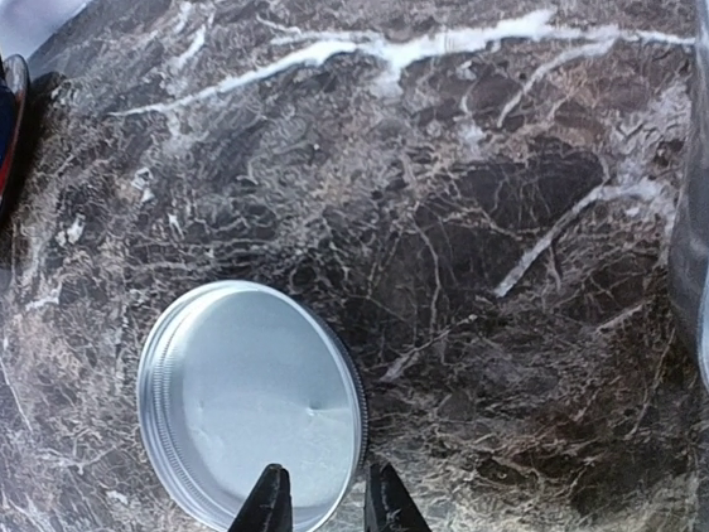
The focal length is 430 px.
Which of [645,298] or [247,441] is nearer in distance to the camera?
[645,298]

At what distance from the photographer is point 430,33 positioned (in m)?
0.125

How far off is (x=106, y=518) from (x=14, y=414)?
106 millimetres

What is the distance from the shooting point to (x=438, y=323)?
0.116 metres

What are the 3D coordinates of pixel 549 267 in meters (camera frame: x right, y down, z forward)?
(0.051, 0.001, 0.106)

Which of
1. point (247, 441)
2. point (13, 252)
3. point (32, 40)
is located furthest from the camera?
point (32, 40)

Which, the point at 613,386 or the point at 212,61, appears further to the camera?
the point at 212,61

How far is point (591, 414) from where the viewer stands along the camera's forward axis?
9.8 cm

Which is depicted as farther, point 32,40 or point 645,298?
point 32,40

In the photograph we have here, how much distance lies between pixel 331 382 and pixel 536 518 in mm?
73

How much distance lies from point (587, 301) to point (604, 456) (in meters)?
0.042

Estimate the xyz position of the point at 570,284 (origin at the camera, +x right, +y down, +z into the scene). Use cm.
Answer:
(5.7, 0.5, 10.4)

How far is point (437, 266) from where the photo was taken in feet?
0.387

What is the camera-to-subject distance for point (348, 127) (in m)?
0.132

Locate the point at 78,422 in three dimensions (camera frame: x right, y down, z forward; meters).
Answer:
(-0.133, 0.078, 0.172)

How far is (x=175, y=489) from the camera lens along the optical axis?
0.437ft

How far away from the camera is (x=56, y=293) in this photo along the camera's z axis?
0.187 m

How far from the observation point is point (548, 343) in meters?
0.104

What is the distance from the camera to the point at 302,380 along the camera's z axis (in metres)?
0.128

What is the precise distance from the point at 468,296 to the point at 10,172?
0.835 ft

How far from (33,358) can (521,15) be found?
280 millimetres

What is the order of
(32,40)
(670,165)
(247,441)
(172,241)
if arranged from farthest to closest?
(32,40) > (172,241) > (247,441) > (670,165)

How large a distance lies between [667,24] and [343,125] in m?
0.112
